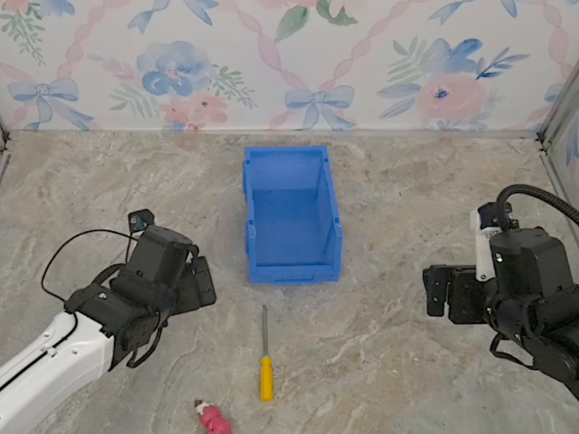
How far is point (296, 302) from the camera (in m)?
0.983
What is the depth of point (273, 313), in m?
0.970
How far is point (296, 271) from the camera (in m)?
0.958
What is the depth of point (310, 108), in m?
1.216
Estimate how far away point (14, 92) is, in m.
1.184
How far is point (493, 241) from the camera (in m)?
0.603
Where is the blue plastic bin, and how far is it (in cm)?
(277, 190), 112.7 cm
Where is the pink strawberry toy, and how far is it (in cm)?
(215, 428), 81.8 cm
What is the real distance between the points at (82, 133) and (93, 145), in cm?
4.4
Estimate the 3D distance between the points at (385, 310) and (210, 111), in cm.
54.1
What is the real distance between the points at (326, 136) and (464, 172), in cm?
28.8
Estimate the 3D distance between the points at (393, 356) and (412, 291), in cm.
12.9
